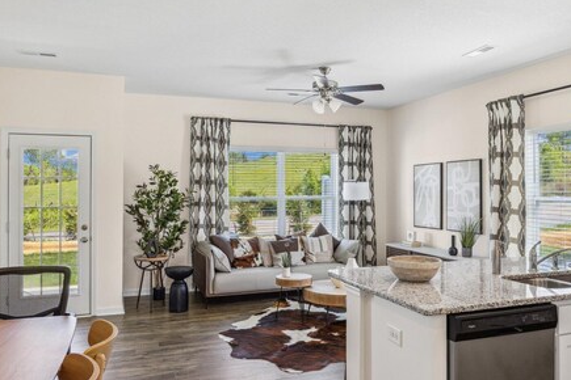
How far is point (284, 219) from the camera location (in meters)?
6.89

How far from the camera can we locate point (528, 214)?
4.79 metres

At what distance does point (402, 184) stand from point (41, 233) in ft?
16.9

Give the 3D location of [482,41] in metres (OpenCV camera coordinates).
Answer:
(1.79, -1.35, 3.96)

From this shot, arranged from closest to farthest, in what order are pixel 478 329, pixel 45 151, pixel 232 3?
pixel 478 329 → pixel 232 3 → pixel 45 151

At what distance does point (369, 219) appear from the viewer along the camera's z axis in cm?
706

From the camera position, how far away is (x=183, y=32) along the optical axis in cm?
379

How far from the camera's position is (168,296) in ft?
18.8

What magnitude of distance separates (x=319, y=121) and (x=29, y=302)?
507cm

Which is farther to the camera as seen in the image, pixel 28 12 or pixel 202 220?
pixel 202 220

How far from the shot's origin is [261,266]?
6.06 meters

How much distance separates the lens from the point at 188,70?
4.94m

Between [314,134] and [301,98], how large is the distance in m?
0.80

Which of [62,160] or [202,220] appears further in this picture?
[202,220]

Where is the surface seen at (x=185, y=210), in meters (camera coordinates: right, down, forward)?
(-1.43, 0.30, 6.27)

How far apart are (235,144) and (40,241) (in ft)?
9.49

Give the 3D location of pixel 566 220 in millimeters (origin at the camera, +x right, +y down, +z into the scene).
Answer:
(2884, 318, 4413)

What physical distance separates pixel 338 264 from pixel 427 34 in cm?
353

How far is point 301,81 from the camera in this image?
214 inches

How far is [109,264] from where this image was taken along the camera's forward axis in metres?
5.20

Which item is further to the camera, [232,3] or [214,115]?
[214,115]

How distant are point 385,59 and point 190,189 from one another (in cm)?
320

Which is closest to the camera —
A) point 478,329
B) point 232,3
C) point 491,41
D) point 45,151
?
point 478,329
